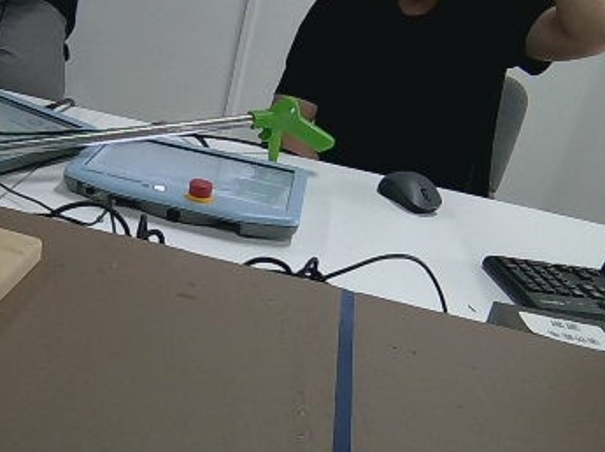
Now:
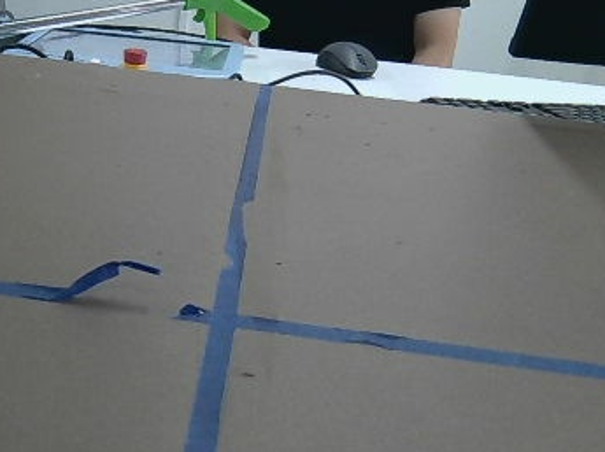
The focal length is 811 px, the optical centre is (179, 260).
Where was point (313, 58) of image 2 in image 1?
[374, 182]
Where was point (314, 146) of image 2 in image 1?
[404, 406]
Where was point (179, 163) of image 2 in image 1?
[266, 436]
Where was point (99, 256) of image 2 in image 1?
out of view
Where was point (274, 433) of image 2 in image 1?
out of view
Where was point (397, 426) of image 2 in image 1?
out of view
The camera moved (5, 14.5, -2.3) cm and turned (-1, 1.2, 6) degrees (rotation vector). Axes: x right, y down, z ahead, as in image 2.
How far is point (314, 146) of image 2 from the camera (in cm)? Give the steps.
In image 1: (404, 406)
Lens distortion: small
Corrected for the turn = (404, 406) rotated by (1, -1.2, -6) degrees = (398, 367)
Disparity in y = 367 - 146 = 221 px
Pixels from centre = 367 - 260 = 107 px
Depth = (focal length * move down - pixels from centre * move ahead) / disparity = (811 * 14.5 - 107 * (-2.3)) / 221 = (11759.5 - (-246.1)) / 221 = 12005.6 / 221 = 54.3 cm
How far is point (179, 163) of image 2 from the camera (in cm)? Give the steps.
In image 1: (266, 436)
Lens distortion: small
Corrected for the turn = (266, 436) rotated by (1, -1.2, -6) degrees = (266, 412)
Disparity in y = 412 - 163 = 249 px
Pixels from centre = 412 - 260 = 152 px
Depth = (focal length * move down - pixels from centre * move ahead) / disparity = (811 * 14.5 - 152 * (-2.3)) / 249 = (11759.5 - (-349.6)) / 249 = 12109.1 / 249 = 48.6 cm
